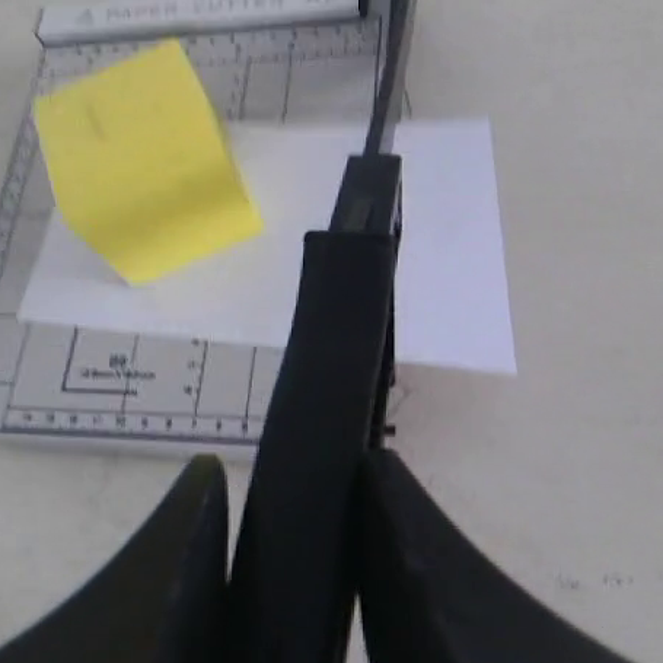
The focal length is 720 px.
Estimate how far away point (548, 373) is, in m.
0.28
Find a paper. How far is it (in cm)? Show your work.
Position in the image: (144, 178)
Edges: (98, 73), (184, 266)
Size in the image = √((184 - 98)² + (266 - 73)²) = 211 px
Physical size ≈ 7.7 cm
Depth = focal length × physical size / size in the image = 720 × 7.7 / 211 = 26.3 cm
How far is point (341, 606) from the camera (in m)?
0.10
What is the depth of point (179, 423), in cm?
26.6
